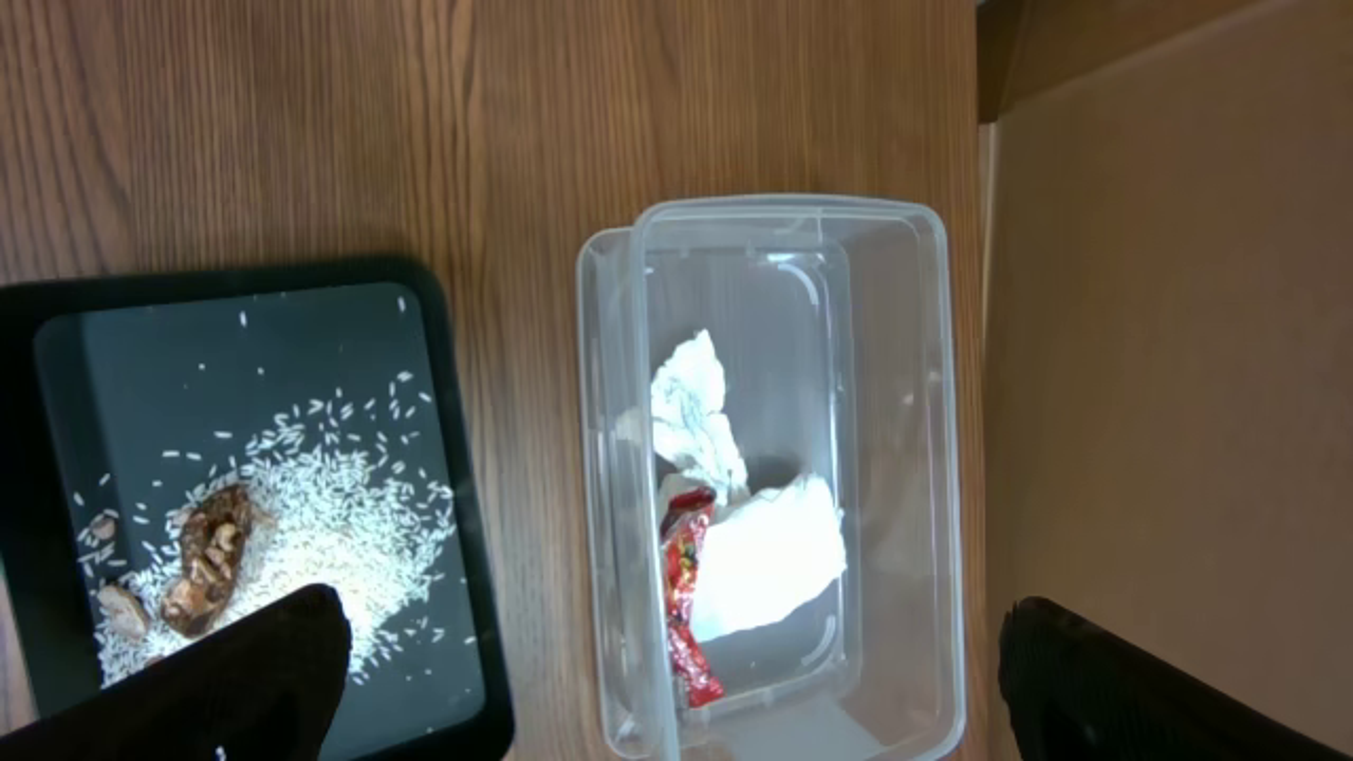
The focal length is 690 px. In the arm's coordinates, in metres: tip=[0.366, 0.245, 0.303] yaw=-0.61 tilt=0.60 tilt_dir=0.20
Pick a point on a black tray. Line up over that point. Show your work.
Black tray: pixel (106, 351)
Going straight down, the gripper lands at: (435, 424)
Offset right in the picture ~ -0.145 m
Offset up in the picture ~ 0.038 m
Picture right, in the arm's axes = (cos(yaw), sin(yaw)) = (cos(-0.61), sin(-0.61)) = (0.820, -0.573)
Picture up, in the arm's axes = (-sin(yaw), cos(yaw)) = (0.573, 0.820)
Move = offset right * picture right + offset up * picture up = -0.145 * (0.820, -0.573) + 0.038 * (0.573, 0.820) = (-0.097, 0.114) m
Goal = tip + move = (0.366, 0.245) + (-0.097, 0.114) = (0.269, 0.359) m
Distance to move = sqrt((-0.097)**2 + 0.114**2) = 0.150 m
Lined up before moving (within 0.02 m)? 0.150 >= 0.02, so no
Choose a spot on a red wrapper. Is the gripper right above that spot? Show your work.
Red wrapper: pixel (692, 506)
Going straight down, the gripper lands at: (435, 424)
Offset right in the picture ~ 0.128 m
Offset up in the picture ~ -0.044 m
Picture right, in the arm's axes = (cos(yaw), sin(yaw)) = (cos(-0.61), sin(-0.61)) = (0.820, -0.573)
Picture up, in the arm's axes = (-sin(yaw), cos(yaw)) = (0.573, 0.820)
Move = offset right * picture right + offset up * picture up = 0.128 * (0.820, -0.573) + (-0.044) * (0.573, 0.820) = (0.080, -0.109) m
Goal = tip + move = (0.366, 0.245) + (0.080, -0.109) = (0.446, 0.136) m
Distance to move = sqrt(0.080**2 + (-0.109)**2) = 0.135 m
Lined up (within 0.02 m)? 0.135 >= 0.02, so no
